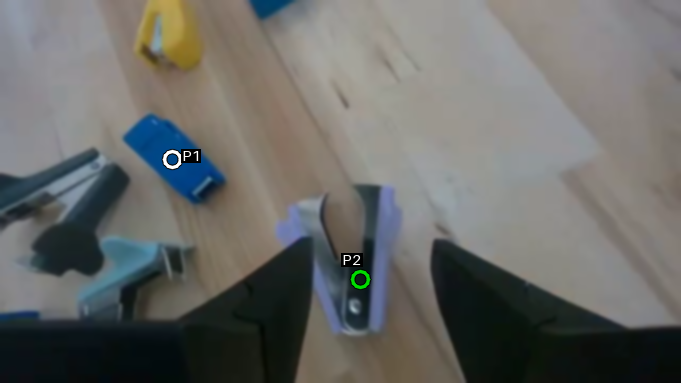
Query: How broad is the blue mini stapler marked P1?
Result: 0.7 inches
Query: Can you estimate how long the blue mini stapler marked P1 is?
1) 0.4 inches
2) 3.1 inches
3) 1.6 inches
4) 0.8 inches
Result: 3
